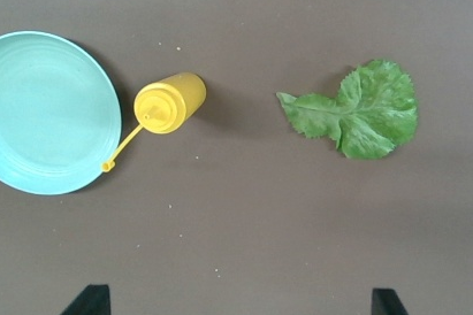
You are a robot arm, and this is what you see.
For the tool to point directly at the bottle near (167, 106), does it move up or down in the camera picture? If something is missing from the image, reply "unknown".
up

Does this frame include the lettuce?
yes

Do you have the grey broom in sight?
no

